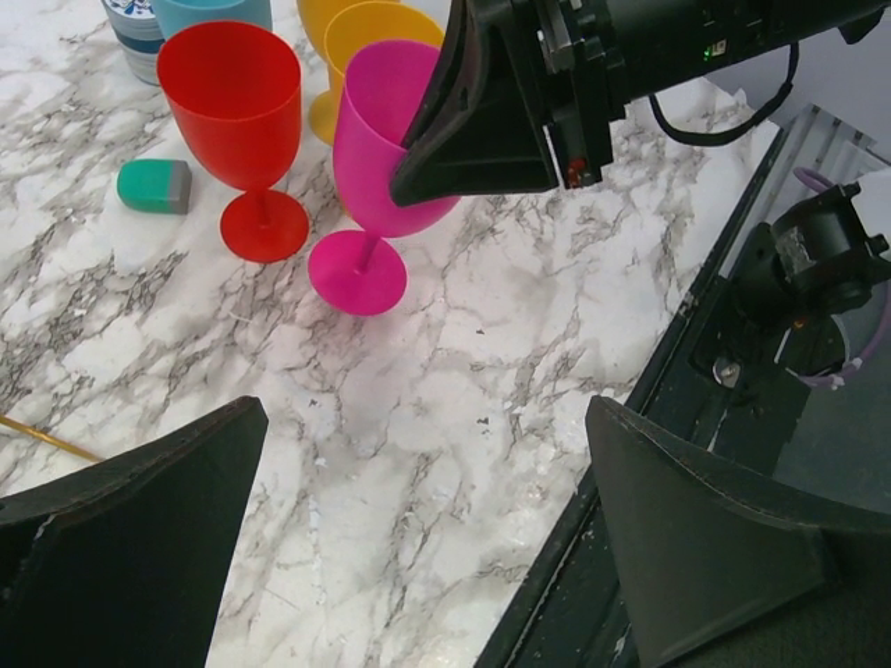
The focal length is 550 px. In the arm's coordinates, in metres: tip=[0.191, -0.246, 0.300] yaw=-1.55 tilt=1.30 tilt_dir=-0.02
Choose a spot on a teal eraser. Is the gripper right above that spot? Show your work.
Teal eraser: pixel (153, 185)
Going straight down, the gripper lands at: (373, 519)
Error right in the picture ≈ -0.200 m
Error up in the picture ≈ 0.258 m
Picture right, in the arm's axes = (cos(yaw), sin(yaw)) = (cos(-1.55), sin(-1.55)) = (0.021, -1.000)
Picture up, in the arm's axes = (-sin(yaw), cos(yaw)) = (1.000, 0.021)
Move = error right × picture right + error up × picture up = -0.200 × (0.021, -1.000) + 0.258 × (1.000, 0.021) = (0.254, 0.205) m
Goal = tip + move = (0.191, -0.246) + (0.254, 0.205) = (0.445, -0.041) m
Length of the move = √(0.254² + 0.205²) = 0.326 m
Lined up (within 0.02 m)? 0.326 ≥ 0.02, so no
